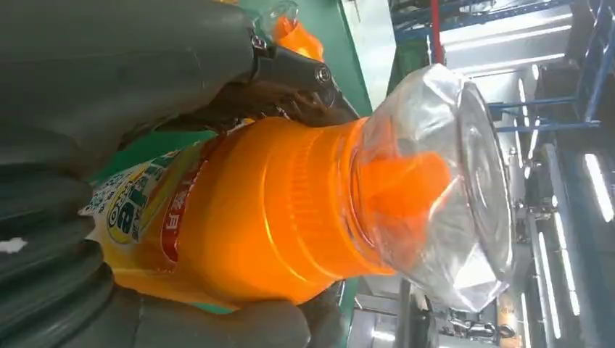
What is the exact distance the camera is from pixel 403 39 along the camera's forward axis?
2.563 m

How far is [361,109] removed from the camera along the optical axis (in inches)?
35.86

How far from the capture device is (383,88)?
115.3 cm
